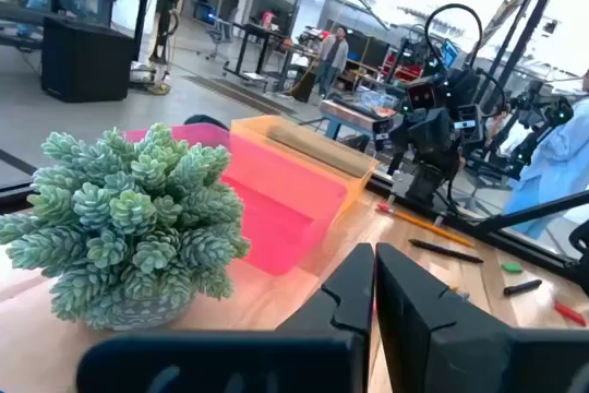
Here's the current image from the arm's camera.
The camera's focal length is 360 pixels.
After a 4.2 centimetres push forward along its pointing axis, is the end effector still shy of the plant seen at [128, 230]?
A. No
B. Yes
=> B
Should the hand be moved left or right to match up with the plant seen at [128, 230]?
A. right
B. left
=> B
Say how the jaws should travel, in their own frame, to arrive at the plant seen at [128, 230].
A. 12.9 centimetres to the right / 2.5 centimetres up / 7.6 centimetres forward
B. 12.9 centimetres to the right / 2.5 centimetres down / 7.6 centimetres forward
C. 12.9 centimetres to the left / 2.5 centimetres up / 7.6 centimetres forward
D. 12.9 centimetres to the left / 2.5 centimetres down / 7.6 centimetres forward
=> D
